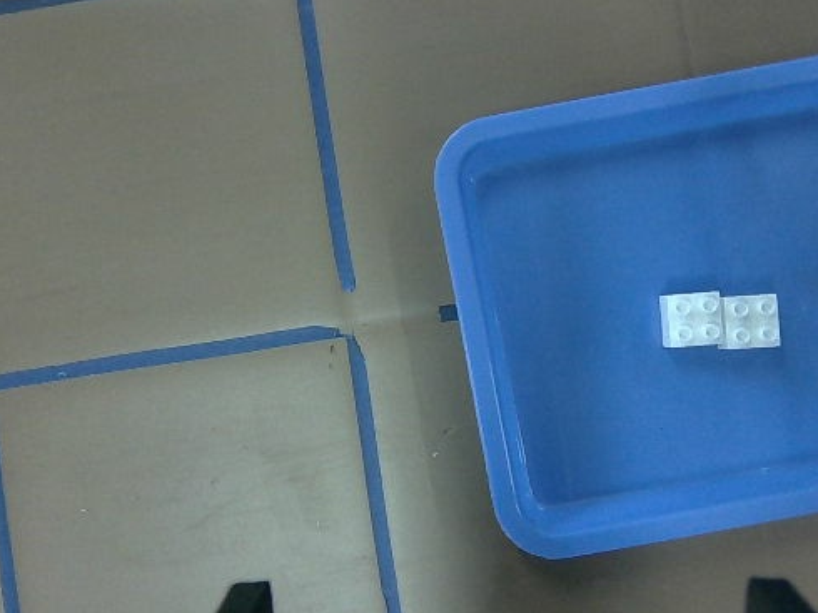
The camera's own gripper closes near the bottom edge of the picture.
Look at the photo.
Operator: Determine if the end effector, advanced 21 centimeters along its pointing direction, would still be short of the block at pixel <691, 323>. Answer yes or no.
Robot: Yes.
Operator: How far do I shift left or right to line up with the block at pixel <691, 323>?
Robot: To line the gripper up with the block at pixel <691, 323>, it needs to move 13.2 centimeters to the right.
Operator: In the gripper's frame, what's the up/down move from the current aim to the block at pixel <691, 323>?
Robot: Viewed through the wrist-mounted camera, the block at pixel <691, 323> is displaced vertically from the gripper's boresight by 1.7 centimeters up.
